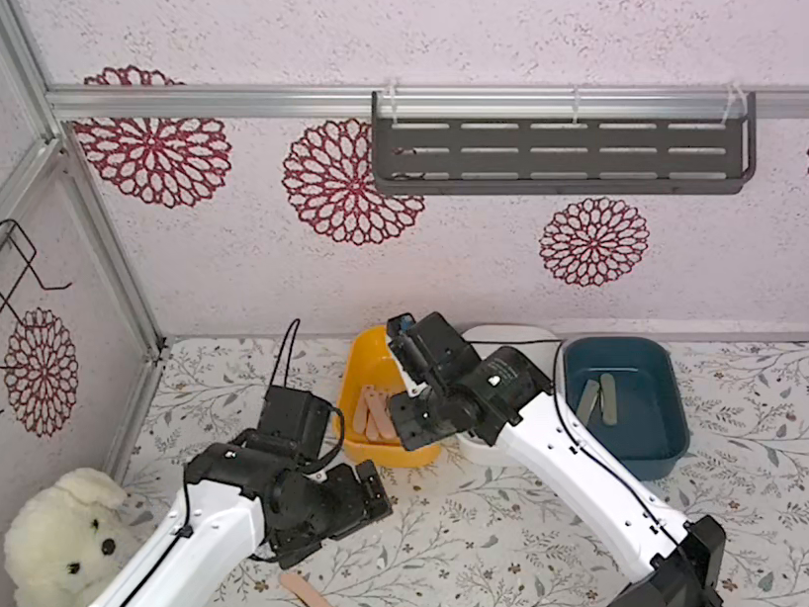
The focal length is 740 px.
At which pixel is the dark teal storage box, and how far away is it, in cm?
(642, 371), 117.2 cm
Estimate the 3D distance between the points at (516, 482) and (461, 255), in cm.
37.2
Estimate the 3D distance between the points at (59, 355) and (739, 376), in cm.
101.7
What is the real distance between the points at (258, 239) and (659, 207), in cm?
60.9
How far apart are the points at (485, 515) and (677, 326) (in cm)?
50.9
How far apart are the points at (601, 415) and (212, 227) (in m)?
0.655
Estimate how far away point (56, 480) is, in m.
0.818
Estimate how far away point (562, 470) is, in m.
0.645
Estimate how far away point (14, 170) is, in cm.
90.8
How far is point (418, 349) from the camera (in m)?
0.718
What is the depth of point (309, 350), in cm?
122.5
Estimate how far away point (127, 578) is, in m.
0.496
